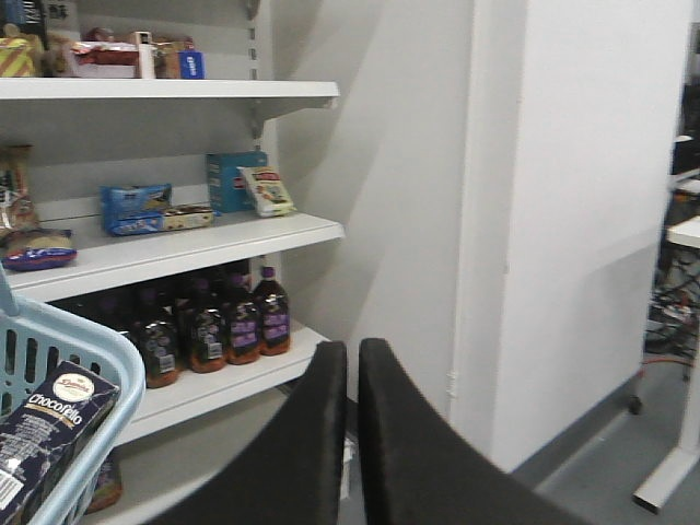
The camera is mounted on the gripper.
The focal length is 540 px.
### camera to the basket seen at (42, 336) distance pls
[1] 74 centimetres [2] 40 centimetres
2

### To center the gripper on the basket seen at (42, 336), go left or right?
[1] right [2] left
2

